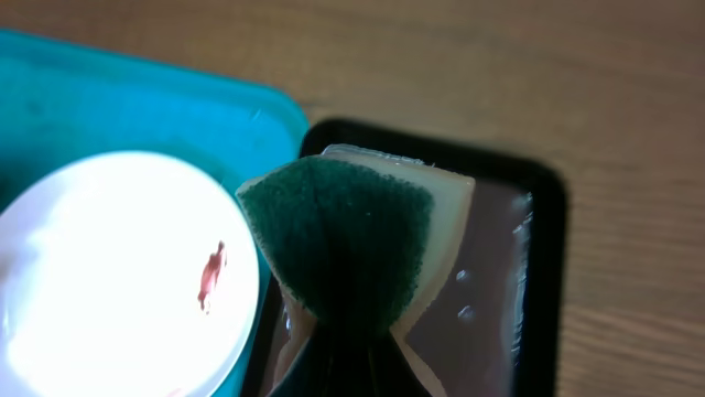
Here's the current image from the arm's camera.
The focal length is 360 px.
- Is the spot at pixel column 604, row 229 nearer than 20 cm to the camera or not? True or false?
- False
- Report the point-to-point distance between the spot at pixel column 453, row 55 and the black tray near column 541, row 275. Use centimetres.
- 19.4 cm
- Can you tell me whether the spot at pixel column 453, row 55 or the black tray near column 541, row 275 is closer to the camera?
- The black tray near column 541, row 275
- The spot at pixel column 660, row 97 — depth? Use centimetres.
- 31.2 cm
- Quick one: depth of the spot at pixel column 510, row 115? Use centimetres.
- 30.1 cm
